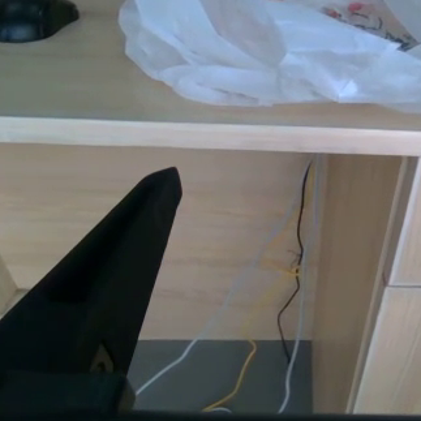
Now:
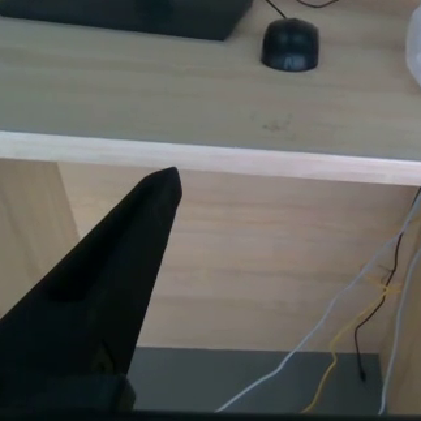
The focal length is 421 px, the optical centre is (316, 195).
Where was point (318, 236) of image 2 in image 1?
[216, 222]
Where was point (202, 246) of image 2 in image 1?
hidden
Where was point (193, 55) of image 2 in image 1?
out of view
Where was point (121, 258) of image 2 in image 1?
on the gripper
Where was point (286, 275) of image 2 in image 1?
[193, 263]
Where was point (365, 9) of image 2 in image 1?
out of view
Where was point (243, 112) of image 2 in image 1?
out of view
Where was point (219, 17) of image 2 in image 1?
out of view
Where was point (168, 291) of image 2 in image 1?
hidden
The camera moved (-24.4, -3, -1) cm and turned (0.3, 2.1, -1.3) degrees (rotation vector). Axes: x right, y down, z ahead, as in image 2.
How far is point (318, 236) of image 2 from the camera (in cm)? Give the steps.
Same point in image 1: (216, 222)
Lens distortion: small
Corrected for the turn = (216, 222) rotated by (-0.3, -2.1, 1.3) degrees = (199, 222)
Disparity in x = 199 - 318 = -119 px
Pixels from centre = 199 - 316 = -117 px
Depth = (focal length · move right - pixels from centre · move ahead) / disparity = (421 · (-24.4) - (-117) · (-1)) / (-119) = (-10272.4 - 117) / (-119) = -10389.4 / (-119) = 87.3 cm
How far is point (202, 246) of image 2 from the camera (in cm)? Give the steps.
Same point in image 1: hidden, so can't triangulate
Estimated depth ≈ 88.3 cm
